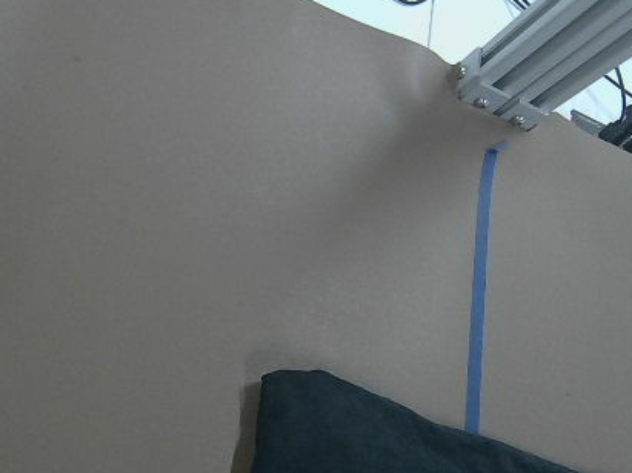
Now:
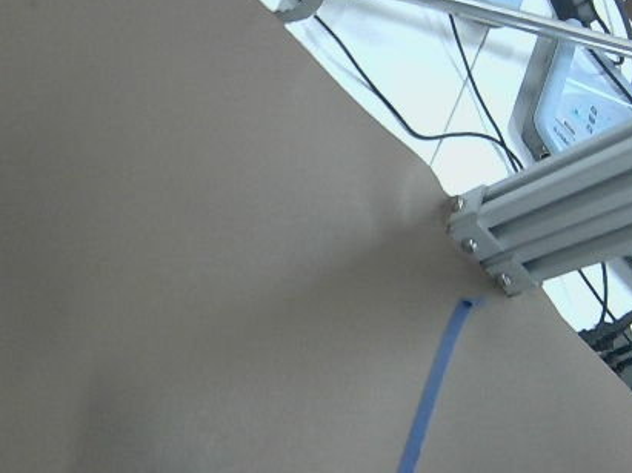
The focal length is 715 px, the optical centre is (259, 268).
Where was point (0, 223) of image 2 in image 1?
[128, 230]
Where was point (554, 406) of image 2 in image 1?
[590, 206]
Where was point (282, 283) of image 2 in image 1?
[338, 193]
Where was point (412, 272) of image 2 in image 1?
[439, 143]
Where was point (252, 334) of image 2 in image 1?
[329, 240]
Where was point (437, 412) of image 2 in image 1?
[491, 247]
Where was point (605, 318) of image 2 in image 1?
[628, 103]
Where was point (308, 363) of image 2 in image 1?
[378, 247]
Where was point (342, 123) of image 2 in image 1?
[342, 41]
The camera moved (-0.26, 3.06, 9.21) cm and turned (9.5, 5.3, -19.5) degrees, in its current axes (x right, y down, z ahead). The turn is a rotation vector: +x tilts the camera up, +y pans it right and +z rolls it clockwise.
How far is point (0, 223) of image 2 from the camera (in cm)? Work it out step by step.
Same point in image 1: (128, 230)
Lens distortion: small
Corrected for the turn = (128, 230) rotated by (-9.5, -5.3, 19.5) degrees = (60, 293)
Disparity in y = 293 - 223 = 70 px
Pixels from centre = 293 - 268 = 25 px
Depth = (focal length × move down - pixels from centre × move ahead) / disparity = (715 × 3.06 - 25 × 9.21) / 70 = (2187.9 - 230.25) / 70 = 1957.65 / 70 = 28.0 cm
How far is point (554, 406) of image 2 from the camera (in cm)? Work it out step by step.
Same point in image 1: (590, 206)
Lens distortion: small
Corrected for the turn = (590, 206) rotated by (-9.5, -5.3, 19.5) degrees = (499, 423)
Disparity in x = 499 - 554 = -55 px
Pixels from centre = 499 - 259 = 240 px
Depth = (focal length × move right - pixels from centre × move ahead) / disparity = (715 × (-0.26) - 240 × 9.21) / (-55) = (-185.9 - 2210.4) / (-55) = -2396.3 / (-55) = 43.6 cm
